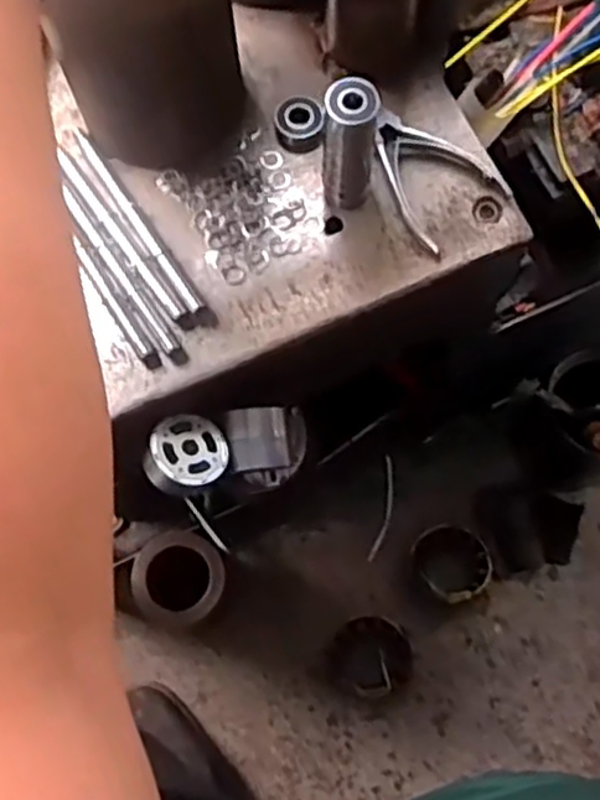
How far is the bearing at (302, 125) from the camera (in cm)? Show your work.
Endpoints: (299, 97), (299, 153)
True span ~ 3.9 cm
Span in the image = 153 - 97 = 56 px
Focal length ~ 830 px
Depth = focal length * true span / span in the image = 830 * 3.9 / 56 = 57.8 cm
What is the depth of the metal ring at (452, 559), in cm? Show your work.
Endpoints: (411, 566), (493, 566)
True span ~ 8.9 cm
Span in the image = 493 - 411 = 82 px
Depth = focal length * true span / span in the image = 830 * 8.9 / 82 = 90.1 cm
